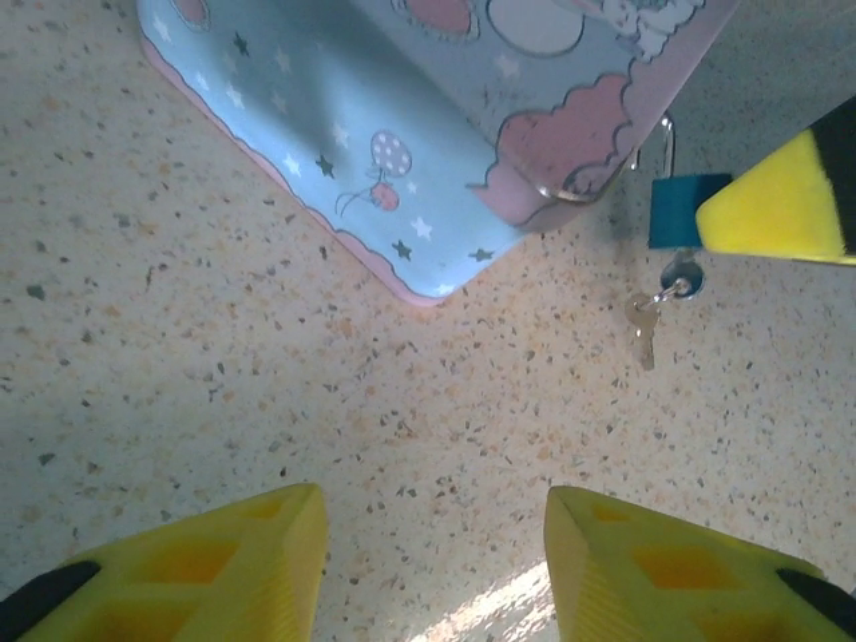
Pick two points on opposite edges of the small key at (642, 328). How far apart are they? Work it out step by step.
Actual size ≈ 3.0 cm
Edge pixels: (642, 294), (642, 367)
Apparent size = 367 − 294 = 73 px
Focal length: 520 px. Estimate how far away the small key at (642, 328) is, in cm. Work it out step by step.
Depth = focal length × actual size ÷ apparent size = 520 × 3.0 ÷ 73 = 21.4 cm
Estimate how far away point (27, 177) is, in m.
0.132
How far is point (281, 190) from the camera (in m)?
0.160
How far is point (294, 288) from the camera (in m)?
0.152
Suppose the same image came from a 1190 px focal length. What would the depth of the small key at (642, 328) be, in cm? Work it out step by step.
Depth = focal length × actual size ÷ apparent size = 1190 × 3.0 ÷ 73 = 48.9 cm
